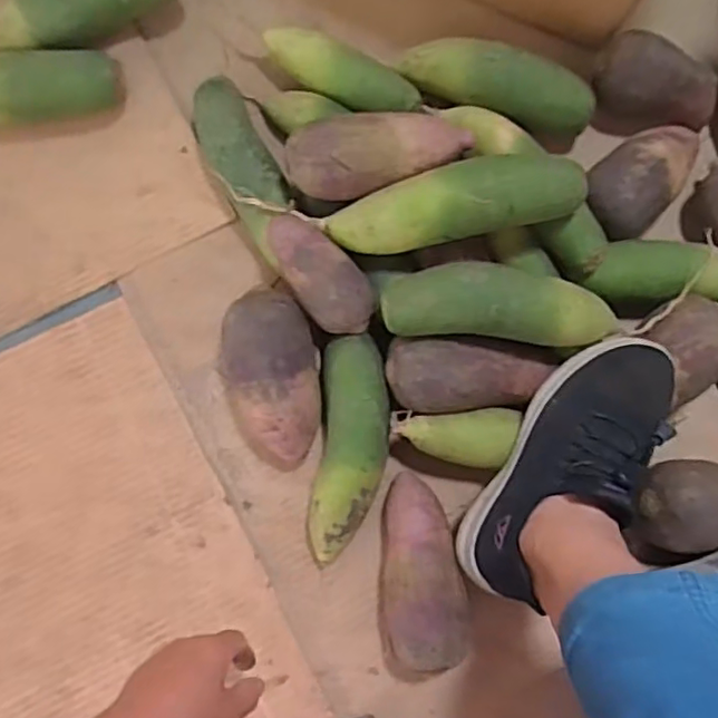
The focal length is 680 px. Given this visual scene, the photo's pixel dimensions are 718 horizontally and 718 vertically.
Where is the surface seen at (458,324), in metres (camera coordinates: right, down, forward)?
(0.081, -0.028, 0.551)

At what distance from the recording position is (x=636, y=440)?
53.9 centimetres

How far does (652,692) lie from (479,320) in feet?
0.993

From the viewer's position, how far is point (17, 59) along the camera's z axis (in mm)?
591

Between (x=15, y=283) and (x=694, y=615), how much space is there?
1.968 ft

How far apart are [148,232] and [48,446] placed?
0.219 m

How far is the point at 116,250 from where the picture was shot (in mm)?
639

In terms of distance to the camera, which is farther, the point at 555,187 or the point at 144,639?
the point at 144,639

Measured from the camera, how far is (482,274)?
0.546m

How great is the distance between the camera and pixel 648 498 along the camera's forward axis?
59.1 cm

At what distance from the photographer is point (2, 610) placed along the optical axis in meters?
0.599

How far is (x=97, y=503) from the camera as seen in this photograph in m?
0.617

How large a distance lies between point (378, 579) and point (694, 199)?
478mm

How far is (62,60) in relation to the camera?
1.962 feet

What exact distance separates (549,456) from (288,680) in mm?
308

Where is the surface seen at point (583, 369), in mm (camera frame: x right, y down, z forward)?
(188, 9, 564)

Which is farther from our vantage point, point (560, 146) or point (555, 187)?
point (560, 146)

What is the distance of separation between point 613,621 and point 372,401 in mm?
271

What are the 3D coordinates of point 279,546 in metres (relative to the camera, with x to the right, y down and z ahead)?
(-0.073, 0.171, 0.615)

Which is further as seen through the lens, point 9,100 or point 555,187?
point 9,100

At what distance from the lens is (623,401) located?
54.8cm
